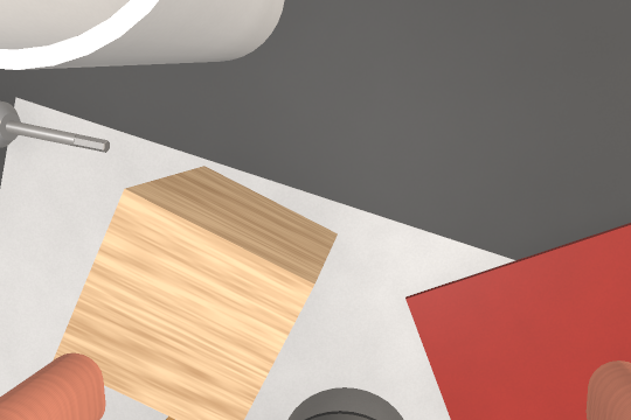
Operator: How should the jaws travel relative to themselves to get to the block at x=195, y=293?
a: 3.9 cm left, then 1.6 cm up, then 1.8 cm forward b: 3.9 cm right, then 1.6 cm up, then 1.8 cm forward
Robot: a
Operator: Give the lateral move that would center the gripper on the tile at x=583, y=322.
a: 7.9 cm left b: 7.9 cm right
Robot: b
Operator: tool tip to pixel x=408, y=2, in tool frame
a: 1.6 cm right, then 9.7 cm up, then 6.8 cm forward b: 1.6 cm right, then 9.7 cm down, then 6.8 cm forward
Robot: a
Operator: Give the two-axis move, ignoring depth, that centers the gripper on pixel x=314, y=275. Answer in centimetres.
Robot: 0.9 cm left, then 1.9 cm up
Operator: how much further does the gripper need to advance to be level with the tile at x=583, y=322
a: 2.6 cm b: 6.8 cm c: 11.2 cm d: 4.2 cm
Robot: b
Operator: How far past the fingertips, in the pointing direction, is pixel x=189, y=352?
a: 1.9 cm b: 3.0 cm
Robot: a
Operator: Pixel x=189, y=352, relative to the gripper: left side or right side?
a: left b: right
Robot: a
Operator: how far ahead along the gripper direction is pixel x=314, y=275
a: 2.3 cm b: 9.9 cm c: 20.5 cm d: 4.8 cm
Robot: a
